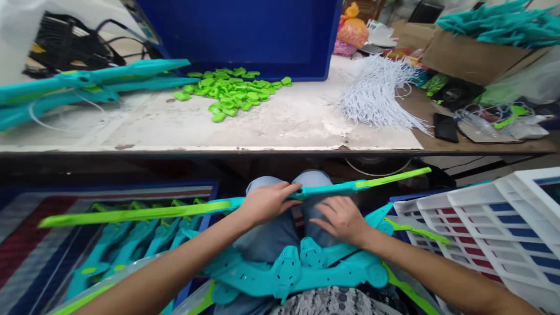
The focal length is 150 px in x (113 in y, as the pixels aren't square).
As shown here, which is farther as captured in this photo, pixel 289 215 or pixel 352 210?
pixel 289 215

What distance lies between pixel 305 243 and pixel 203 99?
55.7 cm

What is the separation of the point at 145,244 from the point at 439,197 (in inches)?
45.90

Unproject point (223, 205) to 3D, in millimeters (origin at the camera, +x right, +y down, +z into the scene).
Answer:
(-104, 127, 360)

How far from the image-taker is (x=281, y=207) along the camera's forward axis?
31.1cm

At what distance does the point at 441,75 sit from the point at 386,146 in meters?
0.535

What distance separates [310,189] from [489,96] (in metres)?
0.744

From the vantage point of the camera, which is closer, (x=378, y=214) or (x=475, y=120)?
(x=378, y=214)

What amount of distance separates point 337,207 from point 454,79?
0.716 metres

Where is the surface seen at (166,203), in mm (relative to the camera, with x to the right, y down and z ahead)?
(-536, 302, 975)

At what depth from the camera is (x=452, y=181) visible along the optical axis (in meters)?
0.629

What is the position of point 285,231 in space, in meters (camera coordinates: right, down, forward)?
(0.017, 0.234, 0.391)

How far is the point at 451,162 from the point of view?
1.018 meters

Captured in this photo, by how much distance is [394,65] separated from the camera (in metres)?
0.531

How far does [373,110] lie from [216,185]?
65.0 cm

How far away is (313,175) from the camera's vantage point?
17.44 inches

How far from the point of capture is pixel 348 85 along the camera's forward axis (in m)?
0.524

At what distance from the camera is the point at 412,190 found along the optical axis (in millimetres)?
792

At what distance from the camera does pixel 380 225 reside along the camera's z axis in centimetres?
30.9

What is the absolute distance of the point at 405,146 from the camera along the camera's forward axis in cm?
35.8
